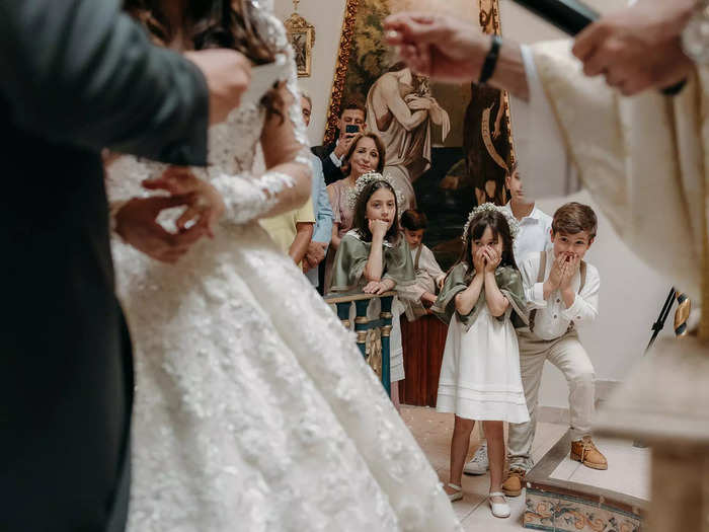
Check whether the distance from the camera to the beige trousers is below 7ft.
No
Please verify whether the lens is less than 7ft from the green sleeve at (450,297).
No
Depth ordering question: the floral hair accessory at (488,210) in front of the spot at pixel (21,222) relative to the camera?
No
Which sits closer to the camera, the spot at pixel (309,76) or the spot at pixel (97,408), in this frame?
The spot at pixel (97,408)
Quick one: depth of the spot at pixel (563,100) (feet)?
7.5ft
